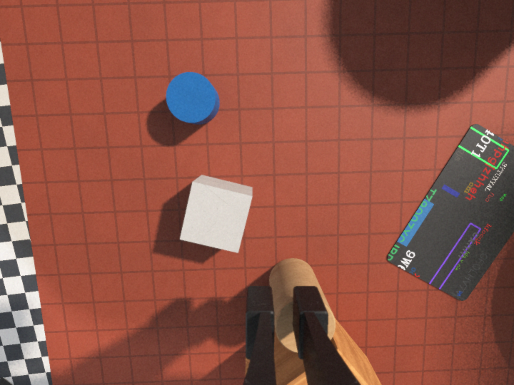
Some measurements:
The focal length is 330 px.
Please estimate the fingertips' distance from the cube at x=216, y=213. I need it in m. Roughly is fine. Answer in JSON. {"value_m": 0.05}
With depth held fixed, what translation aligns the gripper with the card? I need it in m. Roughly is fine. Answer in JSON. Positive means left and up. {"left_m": -0.10, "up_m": 0.02}
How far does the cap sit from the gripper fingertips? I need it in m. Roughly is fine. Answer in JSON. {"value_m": 0.10}
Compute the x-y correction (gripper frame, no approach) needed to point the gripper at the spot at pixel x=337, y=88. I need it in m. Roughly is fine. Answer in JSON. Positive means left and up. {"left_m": -0.03, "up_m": 0.09}
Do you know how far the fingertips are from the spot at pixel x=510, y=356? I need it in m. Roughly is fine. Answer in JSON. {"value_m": 0.16}
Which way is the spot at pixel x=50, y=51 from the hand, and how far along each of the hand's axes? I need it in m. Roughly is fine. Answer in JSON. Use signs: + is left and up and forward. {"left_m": 0.11, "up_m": 0.11, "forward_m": 0.05}
